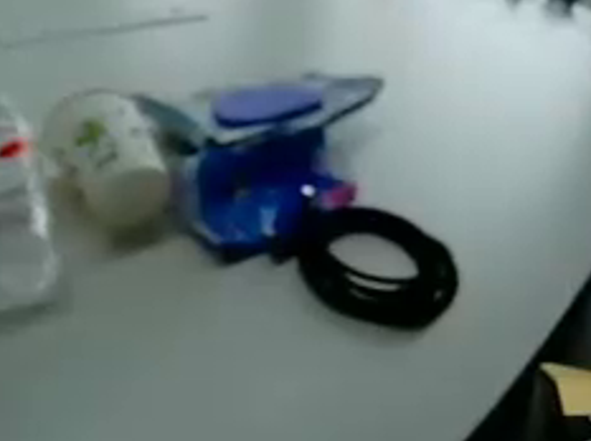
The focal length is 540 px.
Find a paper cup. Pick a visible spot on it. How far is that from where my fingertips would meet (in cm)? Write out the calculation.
Where the fingertips would meet: at (215, 361), depth: about 12.4 cm
Paper cup: at (100, 135), depth: about 33.3 cm
Forward = object depth - fingertip depth = 33.3 - 12.4 = 20.9 cm
Right of the fingertips: about -7.6 cm
Down from the fingertips: about -6.2 cm
Straight-line distance = sqrt(forward^2 + right^2 + down^2) = sqrt(20.9^2 + (-7.6)^2 + (-6.2)^2) = 23.1 cm
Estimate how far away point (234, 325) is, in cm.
29.0
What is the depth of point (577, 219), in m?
0.42
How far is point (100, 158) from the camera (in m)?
0.32
